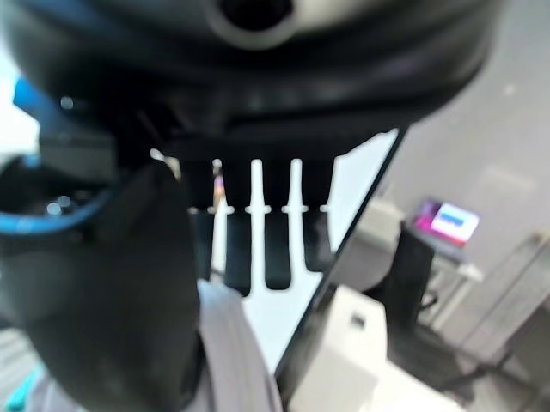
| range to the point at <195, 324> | 8.7 cm |
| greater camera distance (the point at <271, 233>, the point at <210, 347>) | the point at <271, 233> |
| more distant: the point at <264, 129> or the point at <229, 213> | the point at <229, 213> |
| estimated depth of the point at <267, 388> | 12.0 cm |
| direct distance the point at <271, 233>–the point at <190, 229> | 6.4 cm |
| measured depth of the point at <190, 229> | 7.8 cm |
